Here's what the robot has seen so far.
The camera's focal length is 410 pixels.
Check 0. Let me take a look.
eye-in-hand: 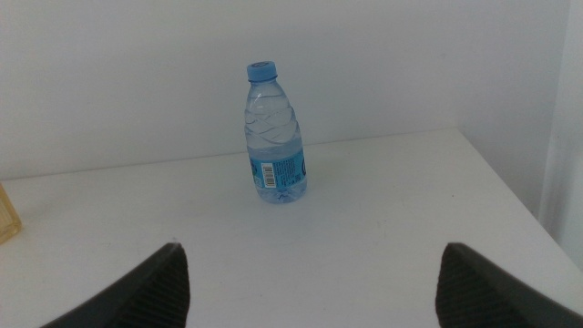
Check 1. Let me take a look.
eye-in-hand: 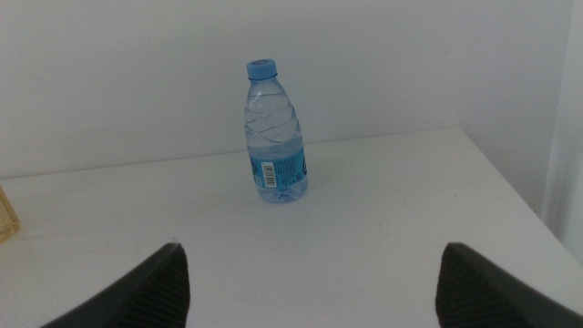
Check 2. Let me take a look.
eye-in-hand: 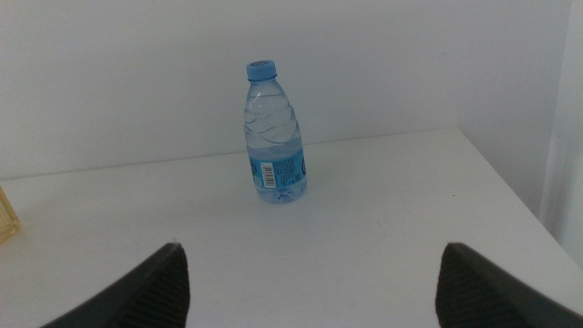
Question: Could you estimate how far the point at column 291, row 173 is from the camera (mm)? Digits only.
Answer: 474

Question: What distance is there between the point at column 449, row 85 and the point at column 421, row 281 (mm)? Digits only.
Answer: 345

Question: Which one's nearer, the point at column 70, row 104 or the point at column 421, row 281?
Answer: point at column 421, row 281

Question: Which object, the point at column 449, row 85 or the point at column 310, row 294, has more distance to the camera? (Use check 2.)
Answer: point at column 449, row 85

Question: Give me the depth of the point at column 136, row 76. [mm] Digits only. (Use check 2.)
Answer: 611

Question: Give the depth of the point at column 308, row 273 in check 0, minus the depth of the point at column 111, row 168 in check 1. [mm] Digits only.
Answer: -272

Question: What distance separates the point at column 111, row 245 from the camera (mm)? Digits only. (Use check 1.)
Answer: 461

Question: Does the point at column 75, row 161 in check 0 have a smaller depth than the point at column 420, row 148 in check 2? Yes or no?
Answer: No

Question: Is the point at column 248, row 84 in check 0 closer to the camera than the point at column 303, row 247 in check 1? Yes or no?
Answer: No

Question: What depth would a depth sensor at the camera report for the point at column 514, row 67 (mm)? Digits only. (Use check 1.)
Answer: 578

